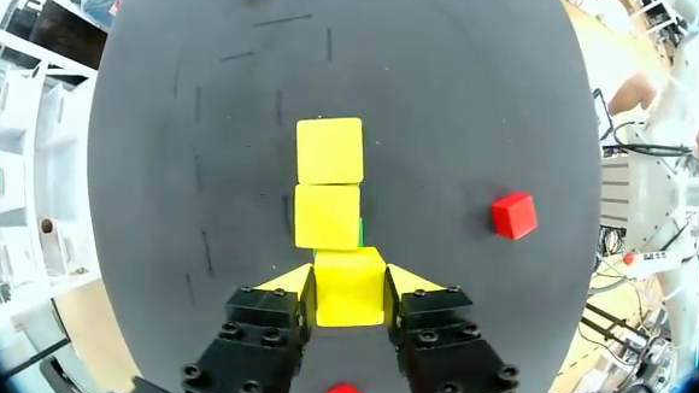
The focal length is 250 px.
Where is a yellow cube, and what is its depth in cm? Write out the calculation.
Location: (330, 153)
Edges: (296, 152), (361, 150)
Apparent span = √((361 − 296)² + (152 − 150)²) = 65 px
Actual span ≈ 3.0 cm
Depth = focal length × actual span / apparent span = 250 × 3.0 / 65 = 11.5 cm
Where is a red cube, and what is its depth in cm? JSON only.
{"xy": [515, 220], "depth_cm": 17.3}
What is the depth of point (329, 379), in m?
0.201
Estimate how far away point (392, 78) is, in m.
0.207
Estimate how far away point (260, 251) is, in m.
0.204
